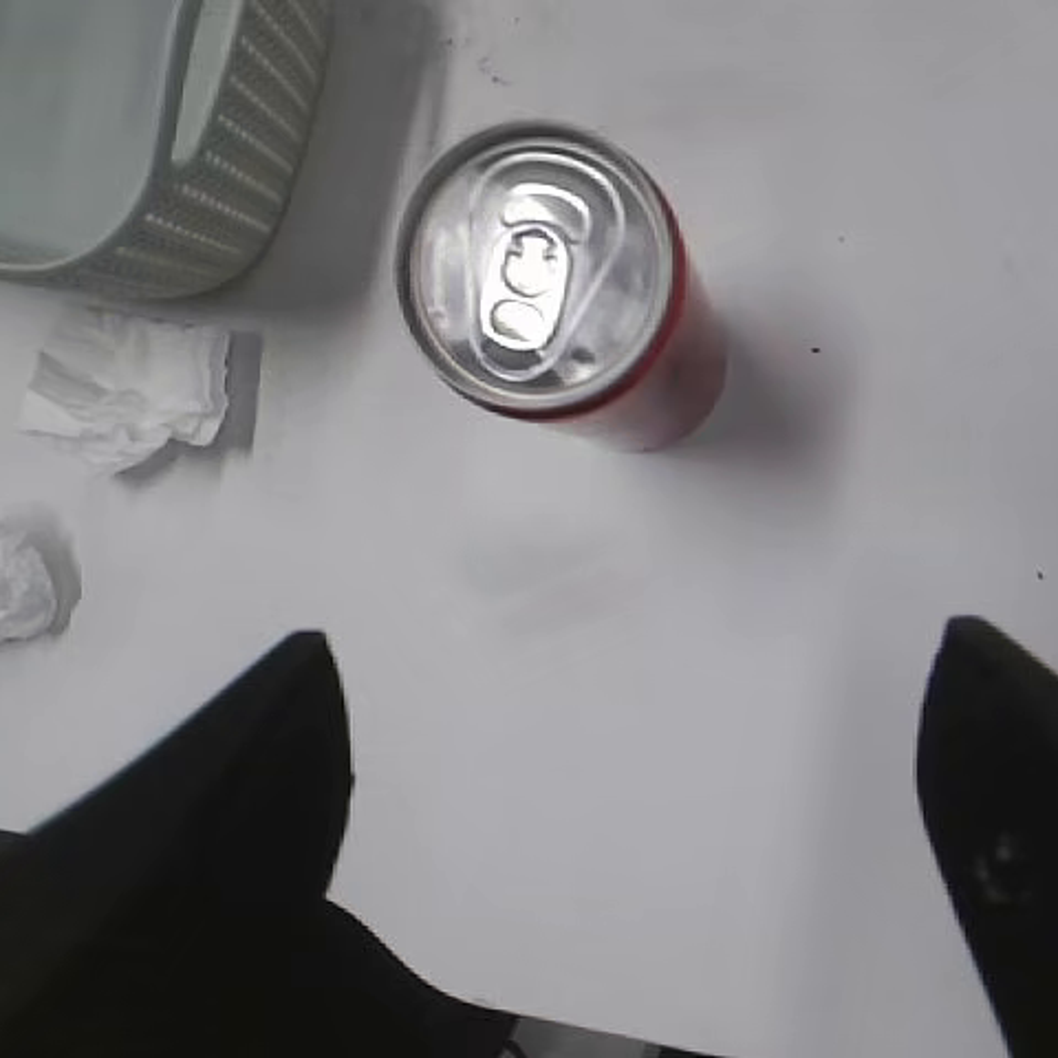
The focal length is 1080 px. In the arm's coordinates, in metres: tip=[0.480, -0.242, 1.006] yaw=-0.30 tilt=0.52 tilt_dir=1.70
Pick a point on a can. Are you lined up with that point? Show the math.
Can: at (552, 298)
Going straight down, the gripper lands at: (788, 602)
Error right in the image: about -0.033 m
Error up in the image: about 0.066 m
Image right, in the arm's axes = (cos(yaw), sin(yaw)) = (cos(-0.30), sin(-0.30)) = (0.955, -0.296)
Image up, in the arm's axes = (-sin(yaw), cos(yaw)) = (0.296, 0.955)
Move = error right * image right + error up * image up = -0.033 * (0.955, -0.296) + 0.066 * (0.296, 0.955) = (-0.012, 0.073) m
New position = tip + move = (0.480, -0.242) + (-0.012, 0.073) = (0.468, -0.169) m
Distance to move = sqrt((-0.012)^2 + 0.073^2) = 0.074 m
Lined up (within 0.02 m)? 0.074 >= 0.02, so no
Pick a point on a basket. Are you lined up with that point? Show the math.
Basket: at (175, 199)
Going straight down, the gripper lands at: (788, 602)
Error right in the image: about -0.153 m
Error up in the image: about 0.110 m
Image right, in the arm's axes = (cos(yaw), sin(yaw)) = (cos(-0.30), sin(-0.30)) = (0.955, -0.296)
Image up, in the arm's axes = (-sin(yaw), cos(yaw)) = (0.296, 0.955)
Move = error right * image right + error up * image up = -0.153 * (0.955, -0.296) + 0.110 * (0.296, 0.955) = (-0.114, 0.150) m
New position = tip + move = (0.480, -0.242) + (-0.114, 0.150) = (0.366, -0.092) m
Distance to move = sqrt((-0.114)^2 + 0.150^2) = 0.188 m
Lined up (within 0.02 m)? 0.188 >= 0.02, so no
